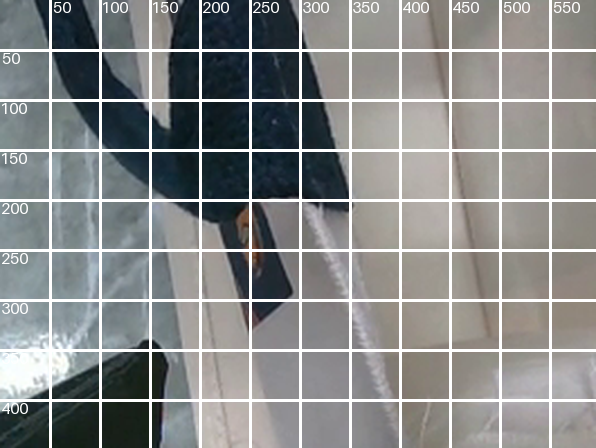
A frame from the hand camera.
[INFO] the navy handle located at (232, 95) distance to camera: 4.9 inches
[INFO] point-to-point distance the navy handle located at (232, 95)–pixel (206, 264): 9.7 inches
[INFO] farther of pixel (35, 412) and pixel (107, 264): pixel (107, 264)
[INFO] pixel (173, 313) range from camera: 14.3 inches
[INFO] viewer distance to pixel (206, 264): 14.5 inches
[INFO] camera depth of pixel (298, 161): 4.9 inches
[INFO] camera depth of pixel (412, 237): 15.1 inches
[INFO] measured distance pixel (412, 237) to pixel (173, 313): 4.2 inches
